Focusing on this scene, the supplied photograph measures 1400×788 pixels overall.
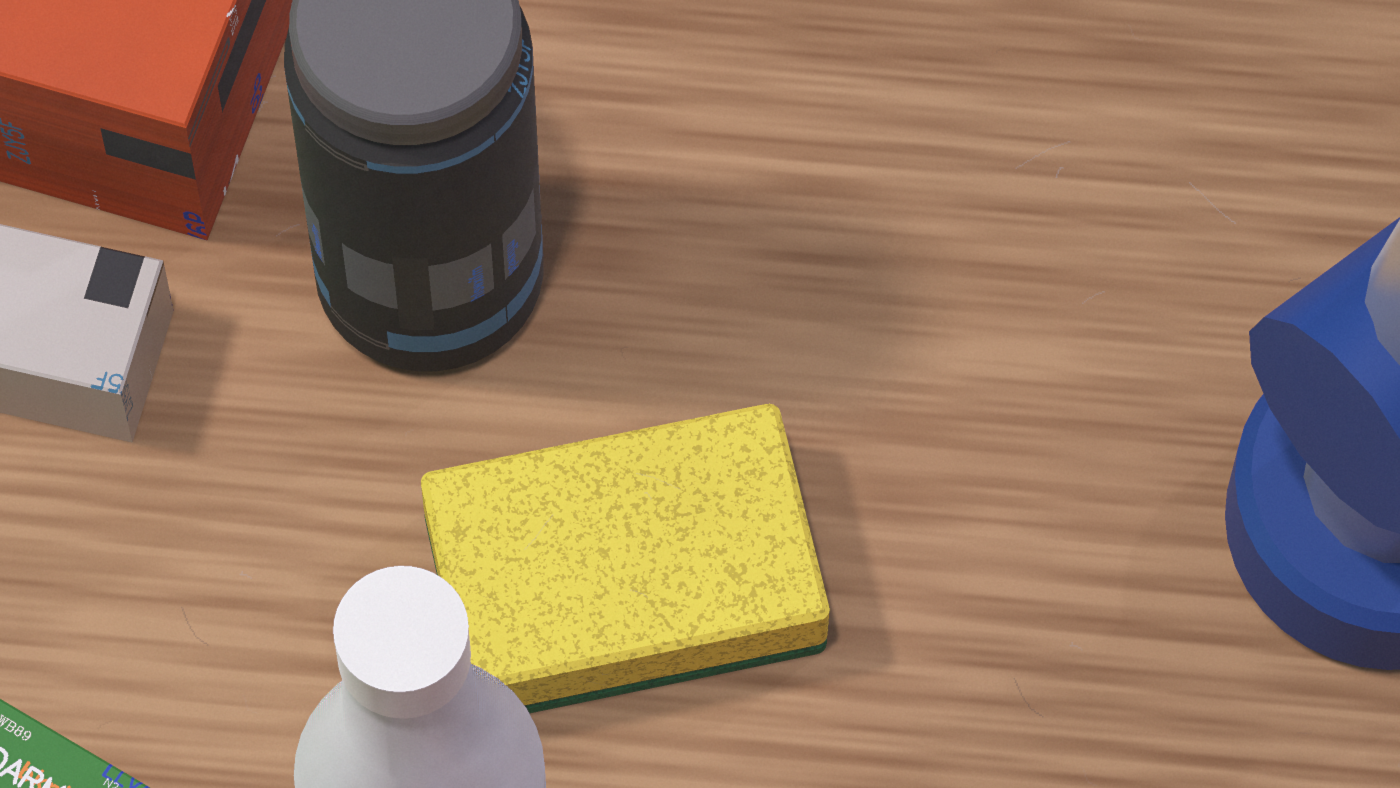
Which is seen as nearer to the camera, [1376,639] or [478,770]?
[478,770]

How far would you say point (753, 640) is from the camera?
135.8 cm

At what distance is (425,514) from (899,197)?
6.56 inches

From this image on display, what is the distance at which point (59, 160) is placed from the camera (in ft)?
4.62

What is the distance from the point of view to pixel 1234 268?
1427 mm

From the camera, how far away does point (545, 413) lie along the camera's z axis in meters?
1.41

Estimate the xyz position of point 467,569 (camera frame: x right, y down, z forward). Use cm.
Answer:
(-6.2, 4.7, 135.9)

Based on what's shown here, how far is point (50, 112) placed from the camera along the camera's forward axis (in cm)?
138.2

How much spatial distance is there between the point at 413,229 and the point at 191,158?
3.45 inches

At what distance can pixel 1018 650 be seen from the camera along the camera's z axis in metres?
1.38

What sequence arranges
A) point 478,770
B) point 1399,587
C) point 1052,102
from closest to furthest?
point 478,770, point 1399,587, point 1052,102

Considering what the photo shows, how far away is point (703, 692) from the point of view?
137.5cm

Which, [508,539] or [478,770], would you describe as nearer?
[478,770]

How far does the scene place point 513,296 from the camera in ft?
4.56

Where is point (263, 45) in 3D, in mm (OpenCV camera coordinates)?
(-122, -98, 1428)

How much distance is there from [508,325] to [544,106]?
0.08 meters

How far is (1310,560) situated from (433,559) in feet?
0.78
